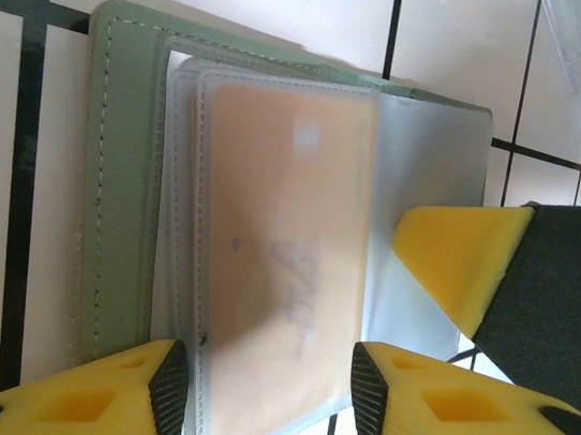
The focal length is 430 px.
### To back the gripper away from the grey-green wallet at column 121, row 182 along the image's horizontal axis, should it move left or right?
right

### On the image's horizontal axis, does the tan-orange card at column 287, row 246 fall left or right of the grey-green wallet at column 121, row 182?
right

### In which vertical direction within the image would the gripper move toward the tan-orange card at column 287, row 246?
up

